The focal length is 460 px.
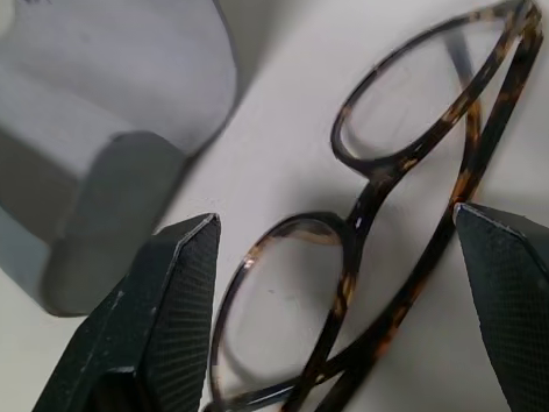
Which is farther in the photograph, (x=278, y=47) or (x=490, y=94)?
(x=278, y=47)

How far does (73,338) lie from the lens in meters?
0.07

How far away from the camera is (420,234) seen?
116 mm

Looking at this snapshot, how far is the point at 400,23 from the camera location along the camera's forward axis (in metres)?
0.14

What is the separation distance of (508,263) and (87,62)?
7.16 inches

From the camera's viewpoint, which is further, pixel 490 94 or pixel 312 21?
pixel 312 21

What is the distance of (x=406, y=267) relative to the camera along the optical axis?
0.12 meters

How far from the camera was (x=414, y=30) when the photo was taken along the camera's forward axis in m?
0.14

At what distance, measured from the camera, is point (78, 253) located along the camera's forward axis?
13.6 centimetres

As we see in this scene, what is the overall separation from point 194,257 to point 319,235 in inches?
2.08

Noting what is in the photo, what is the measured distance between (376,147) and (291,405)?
0.238 ft

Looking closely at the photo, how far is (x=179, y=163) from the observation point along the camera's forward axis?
0.16 m

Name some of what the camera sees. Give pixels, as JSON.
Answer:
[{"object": "glasses", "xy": [393, 221]}]

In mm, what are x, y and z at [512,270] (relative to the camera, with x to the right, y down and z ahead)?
(40, 11, 76)

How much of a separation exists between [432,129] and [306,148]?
37mm

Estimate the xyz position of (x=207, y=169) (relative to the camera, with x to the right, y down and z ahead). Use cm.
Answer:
(-2.2, -1.2, 15.3)

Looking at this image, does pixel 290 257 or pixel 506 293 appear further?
pixel 290 257

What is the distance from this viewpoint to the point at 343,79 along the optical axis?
5.64 inches
